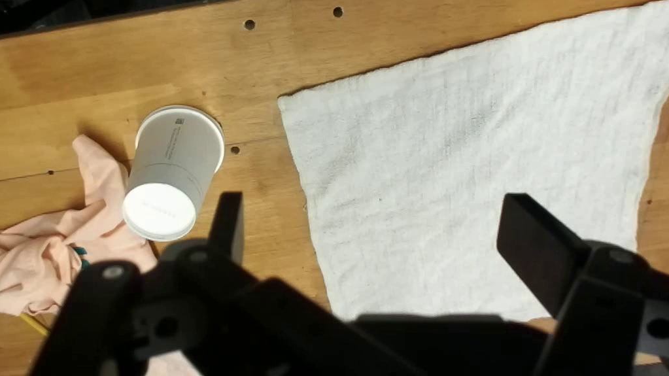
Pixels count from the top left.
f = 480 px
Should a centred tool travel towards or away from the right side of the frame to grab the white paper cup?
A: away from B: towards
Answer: A: away from
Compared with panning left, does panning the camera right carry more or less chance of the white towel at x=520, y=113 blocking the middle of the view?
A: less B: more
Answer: B: more
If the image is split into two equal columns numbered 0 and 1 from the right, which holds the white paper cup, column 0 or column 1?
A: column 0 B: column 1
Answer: B: column 1
